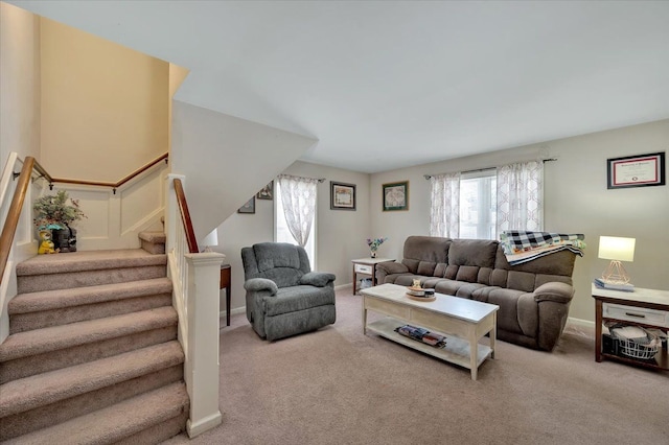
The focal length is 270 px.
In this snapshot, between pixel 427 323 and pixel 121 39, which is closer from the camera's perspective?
pixel 121 39

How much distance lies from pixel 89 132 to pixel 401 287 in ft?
12.9

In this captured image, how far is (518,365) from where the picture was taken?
2.42 meters

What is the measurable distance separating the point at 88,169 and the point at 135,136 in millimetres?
615

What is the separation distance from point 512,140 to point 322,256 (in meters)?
3.34

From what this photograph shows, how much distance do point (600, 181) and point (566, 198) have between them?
36 centimetres

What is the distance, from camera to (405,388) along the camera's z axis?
6.85 ft

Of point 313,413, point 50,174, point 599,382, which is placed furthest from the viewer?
point 50,174

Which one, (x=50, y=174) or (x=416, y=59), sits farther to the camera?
(x=50, y=174)

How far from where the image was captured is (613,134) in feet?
10.2

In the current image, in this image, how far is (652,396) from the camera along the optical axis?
6.46 feet

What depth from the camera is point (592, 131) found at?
3.18 metres

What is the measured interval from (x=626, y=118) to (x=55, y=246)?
5743 mm

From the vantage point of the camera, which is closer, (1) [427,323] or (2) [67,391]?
(2) [67,391]

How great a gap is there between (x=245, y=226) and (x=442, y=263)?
2.98 metres

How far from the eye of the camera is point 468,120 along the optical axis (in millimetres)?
2854

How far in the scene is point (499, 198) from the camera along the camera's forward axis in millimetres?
3869

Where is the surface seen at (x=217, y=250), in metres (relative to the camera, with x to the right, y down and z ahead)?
(-1.59, 0.38, 3.70)

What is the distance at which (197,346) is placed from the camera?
1627 mm

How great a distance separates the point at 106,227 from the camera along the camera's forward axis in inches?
115

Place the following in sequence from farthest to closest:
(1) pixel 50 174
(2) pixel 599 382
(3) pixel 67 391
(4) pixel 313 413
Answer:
(1) pixel 50 174 > (2) pixel 599 382 > (4) pixel 313 413 > (3) pixel 67 391

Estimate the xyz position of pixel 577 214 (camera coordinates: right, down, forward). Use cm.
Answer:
(299, -10, 334)

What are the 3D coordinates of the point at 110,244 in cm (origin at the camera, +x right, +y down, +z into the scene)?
(-242, 24, 293)
